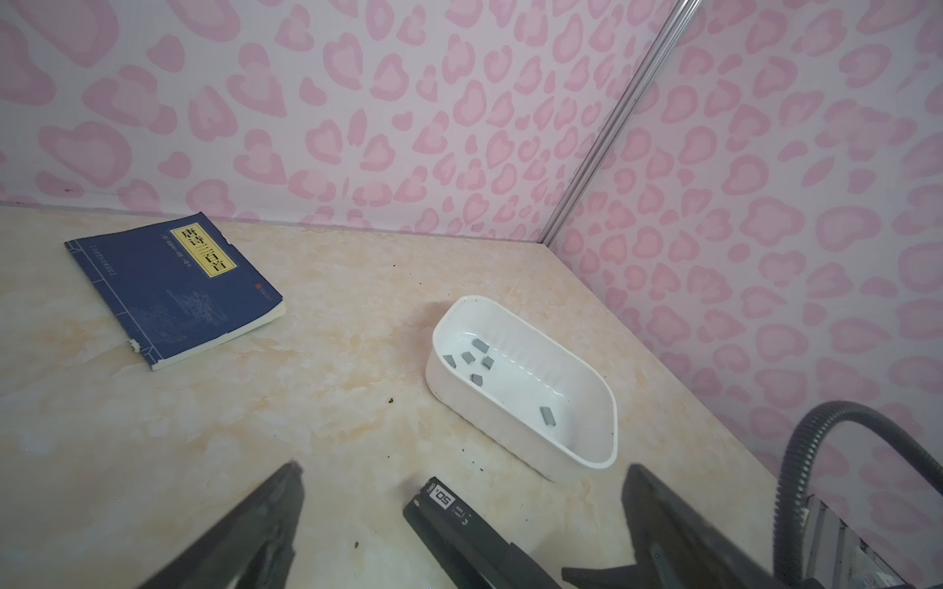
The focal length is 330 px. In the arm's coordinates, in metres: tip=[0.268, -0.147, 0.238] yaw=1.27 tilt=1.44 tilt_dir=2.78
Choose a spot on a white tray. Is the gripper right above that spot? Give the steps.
White tray: pixel (485, 423)
Spot straight below the gripper: below the image
Gap right in the image ≈ 0.127 m
Gap up in the image ≈ 0.185 m
Image right, in the arm's axes = (cos(yaw), sin(yaw)) = (cos(1.27), sin(1.27)) = (0.296, 0.955)
Image up, in the arm's axes = (-sin(yaw), cos(yaw)) = (-0.955, 0.296)
Move = gap right × image right + gap up × image up = 0.127 × (0.296, 0.955) + 0.185 × (-0.955, 0.296) = (-0.139, 0.176) m
New position = tip + move = (0.268, -0.147) + (-0.139, 0.176) = (0.129, 0.029) m
Length of the move = √((-0.139)² + 0.176²) = 0.224 m
Lined up (within 0.02 m)? 0.224 ≥ 0.02, so no
